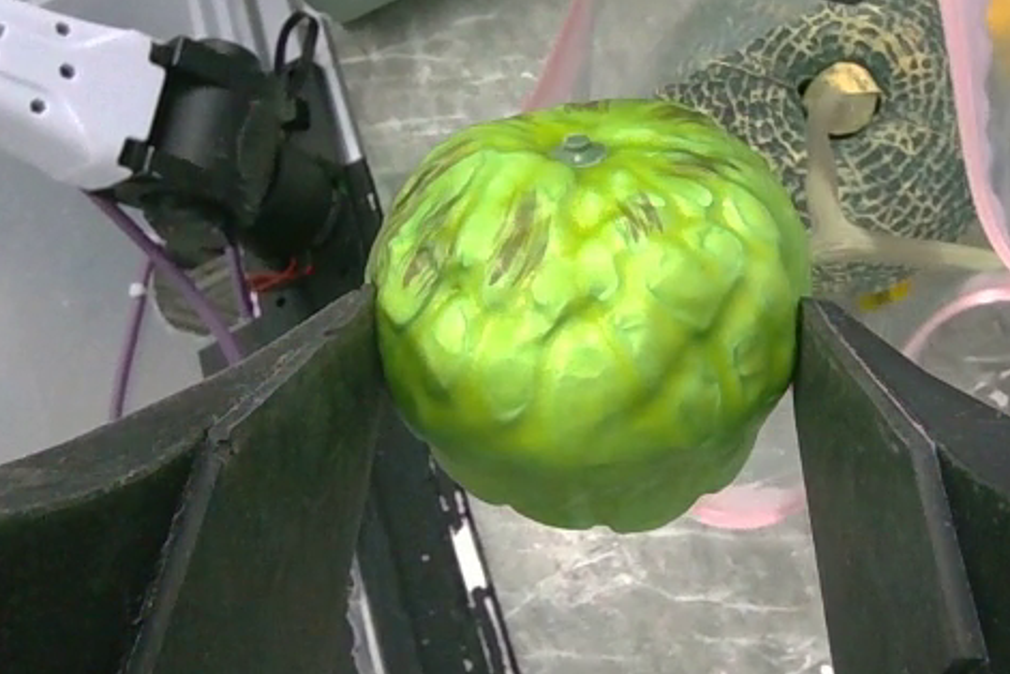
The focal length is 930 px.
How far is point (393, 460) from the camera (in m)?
0.483
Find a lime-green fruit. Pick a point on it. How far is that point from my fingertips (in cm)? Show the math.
Where the fingertips would meet: pixel (596, 319), depth: about 14.9 cm
Lime-green fruit: pixel (586, 258), depth: about 12.5 cm
Ahead = object depth - fingertip depth = 12.5 - 14.9 = -2.4 cm
Right of the fingertips: about 0.0 cm
Down from the fingertips: about -1.1 cm
Distance = sqrt(ahead^2 + right^2 + down^2) = sqrt((-2.4)^2 + 0.0^2 + (-1.1)^2) = 2.6 cm
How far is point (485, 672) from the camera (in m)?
0.436
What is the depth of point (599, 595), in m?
0.436
